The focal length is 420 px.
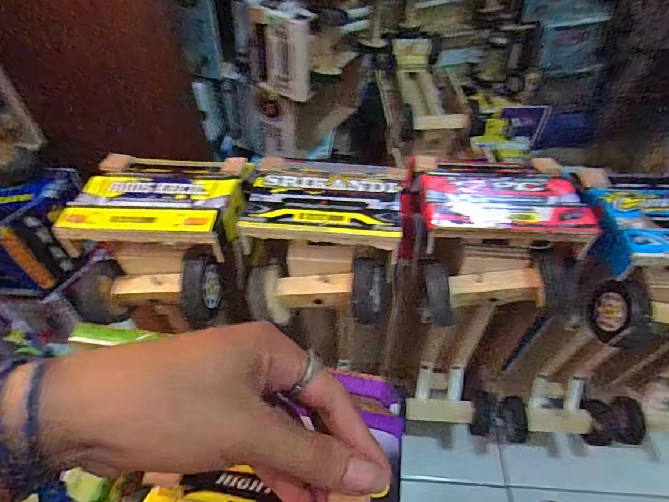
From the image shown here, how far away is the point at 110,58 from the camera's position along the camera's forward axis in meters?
0.58

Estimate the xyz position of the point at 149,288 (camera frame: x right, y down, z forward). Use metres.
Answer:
(-0.174, 0.036, 0.397)

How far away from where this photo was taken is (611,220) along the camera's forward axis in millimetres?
366

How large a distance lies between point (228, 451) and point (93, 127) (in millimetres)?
648

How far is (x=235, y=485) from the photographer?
242mm

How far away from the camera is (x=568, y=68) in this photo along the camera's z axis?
1.00 meters

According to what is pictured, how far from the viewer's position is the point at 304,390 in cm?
20.7

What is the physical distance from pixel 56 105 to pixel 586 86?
1165mm

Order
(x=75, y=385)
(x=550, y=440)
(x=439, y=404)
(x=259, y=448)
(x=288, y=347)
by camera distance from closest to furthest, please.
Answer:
(x=75, y=385) < (x=259, y=448) < (x=288, y=347) < (x=439, y=404) < (x=550, y=440)

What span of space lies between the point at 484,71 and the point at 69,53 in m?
0.87

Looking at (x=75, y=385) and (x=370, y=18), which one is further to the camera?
(x=370, y=18)

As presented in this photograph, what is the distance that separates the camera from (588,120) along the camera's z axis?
1.13m

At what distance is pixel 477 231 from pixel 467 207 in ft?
0.08

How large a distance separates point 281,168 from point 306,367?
0.25 metres

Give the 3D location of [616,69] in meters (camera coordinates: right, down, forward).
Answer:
(0.707, -0.454, 1.052)

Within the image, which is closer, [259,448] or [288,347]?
[259,448]

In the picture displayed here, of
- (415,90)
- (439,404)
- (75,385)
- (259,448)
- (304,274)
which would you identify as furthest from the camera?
(415,90)

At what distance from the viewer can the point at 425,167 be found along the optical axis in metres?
0.41

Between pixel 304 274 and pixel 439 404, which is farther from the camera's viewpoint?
pixel 439 404

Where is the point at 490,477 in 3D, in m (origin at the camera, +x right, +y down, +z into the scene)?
(0.245, 0.355, 0.658)

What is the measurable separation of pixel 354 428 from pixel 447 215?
0.22m

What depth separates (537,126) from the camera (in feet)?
3.36

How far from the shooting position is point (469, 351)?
55.8 cm
